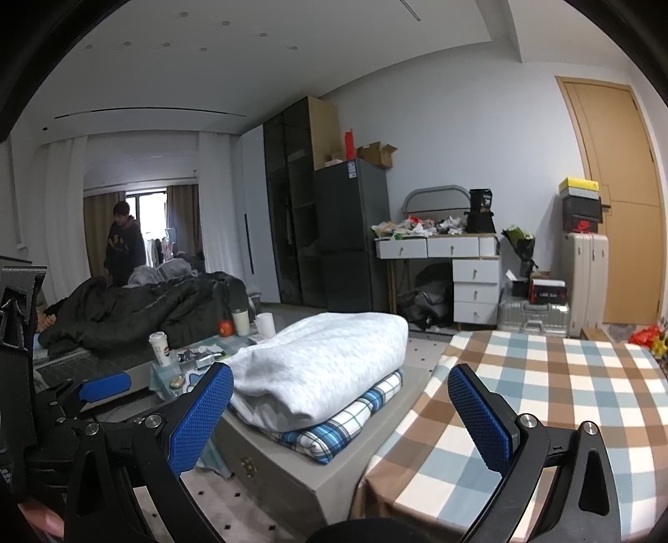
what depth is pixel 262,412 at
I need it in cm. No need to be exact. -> 31 centimetres
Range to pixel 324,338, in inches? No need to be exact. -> 15 inches
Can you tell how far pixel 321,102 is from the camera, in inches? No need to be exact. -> 84 inches
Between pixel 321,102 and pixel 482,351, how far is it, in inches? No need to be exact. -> 106 inches
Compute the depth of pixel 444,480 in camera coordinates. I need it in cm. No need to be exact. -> 25 centimetres
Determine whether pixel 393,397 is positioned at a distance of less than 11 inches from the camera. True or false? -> false
